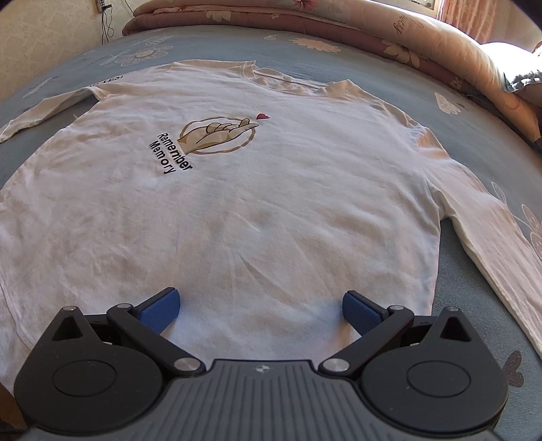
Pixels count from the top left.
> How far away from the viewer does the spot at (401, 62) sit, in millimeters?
Around 593 millimeters
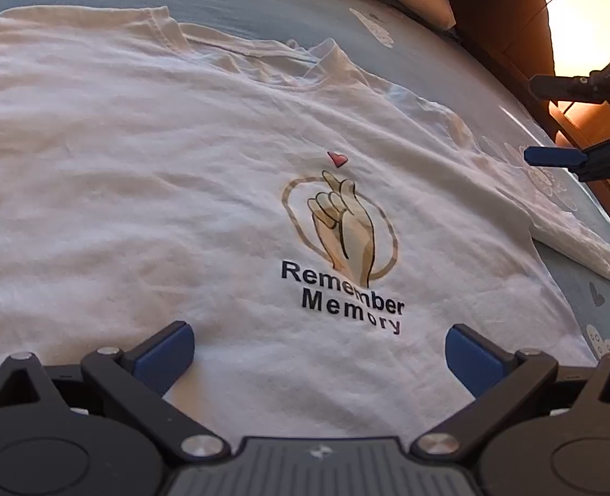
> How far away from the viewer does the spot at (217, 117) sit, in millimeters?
Around 246 millimeters
